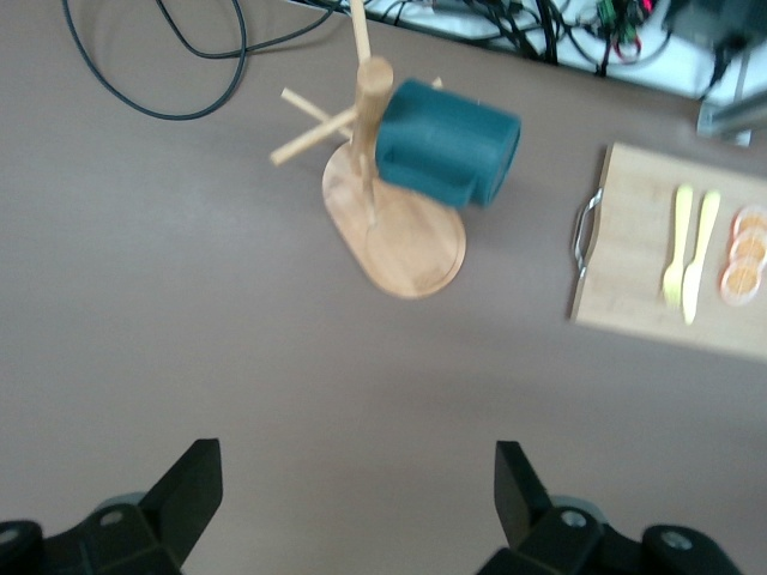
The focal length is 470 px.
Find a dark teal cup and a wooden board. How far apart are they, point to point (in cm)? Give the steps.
Dark teal cup: pixel (446, 146), depth ≈ 33.5 cm
Wooden board: pixel (618, 298), depth ≈ 61.8 cm
Offset across the image ≈ 29.0 cm
Depth offset = 61.8 - 33.5 = 28.3 cm
Total distance = √(offset across the image² + depth offset²) = √(29.0² + 28.3²) = 40.5 cm
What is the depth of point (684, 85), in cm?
63.1
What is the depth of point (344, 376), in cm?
60.2
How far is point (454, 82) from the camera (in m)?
0.595
